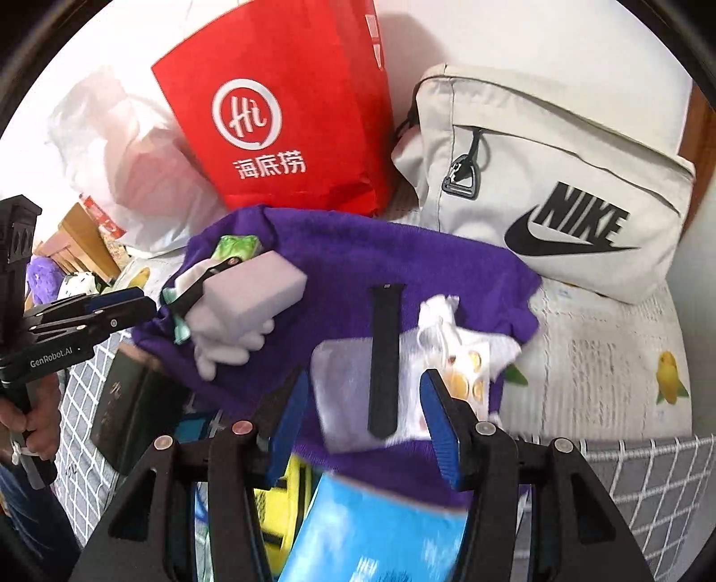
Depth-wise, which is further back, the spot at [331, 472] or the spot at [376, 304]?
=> The spot at [376, 304]
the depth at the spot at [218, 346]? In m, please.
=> 0.224 m
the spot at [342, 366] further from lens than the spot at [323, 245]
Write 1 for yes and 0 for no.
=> 0
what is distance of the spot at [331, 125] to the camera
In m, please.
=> 0.207 m
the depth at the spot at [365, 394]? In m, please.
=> 0.201 m
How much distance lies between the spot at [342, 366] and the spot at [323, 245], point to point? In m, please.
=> 0.140 m
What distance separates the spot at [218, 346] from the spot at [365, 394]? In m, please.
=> 0.139 m
